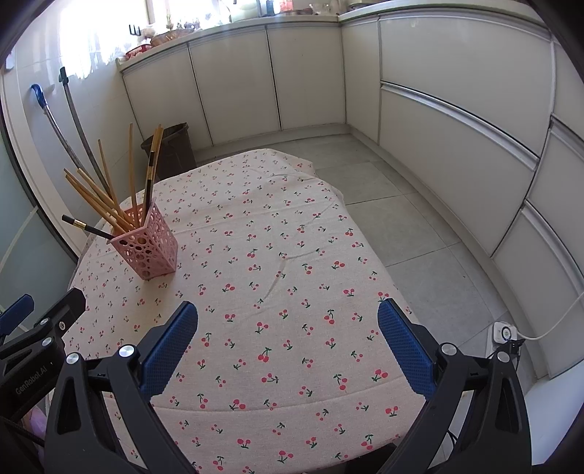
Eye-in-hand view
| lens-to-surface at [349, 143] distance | 118.0 centimeters |
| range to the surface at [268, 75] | 93.7 centimeters |
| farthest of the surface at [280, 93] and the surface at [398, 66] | the surface at [280, 93] |
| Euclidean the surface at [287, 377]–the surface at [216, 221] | 28.7 centimeters |
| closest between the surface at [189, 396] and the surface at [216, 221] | the surface at [189, 396] |
